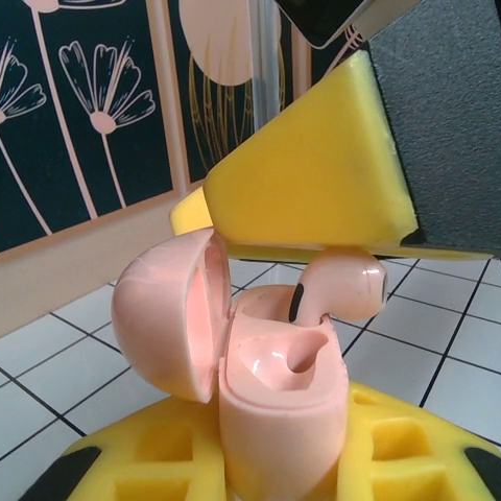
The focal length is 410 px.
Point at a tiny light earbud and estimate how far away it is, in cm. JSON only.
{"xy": [343, 284], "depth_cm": 8.0}
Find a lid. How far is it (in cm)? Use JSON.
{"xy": [171, 297], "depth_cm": 7.0}
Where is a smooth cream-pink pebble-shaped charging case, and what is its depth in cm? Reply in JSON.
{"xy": [278, 371], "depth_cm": 7.5}
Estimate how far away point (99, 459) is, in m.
0.066
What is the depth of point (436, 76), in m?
0.072
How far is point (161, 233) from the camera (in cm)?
74.3
